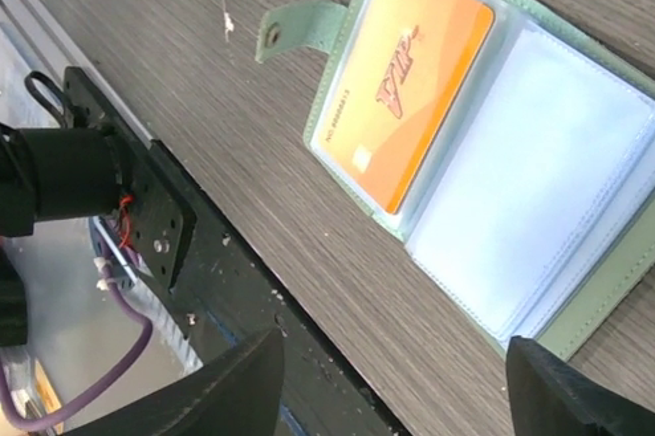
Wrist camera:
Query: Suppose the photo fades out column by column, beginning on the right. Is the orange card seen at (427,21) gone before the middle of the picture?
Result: yes
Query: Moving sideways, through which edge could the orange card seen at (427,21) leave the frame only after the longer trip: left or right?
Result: left
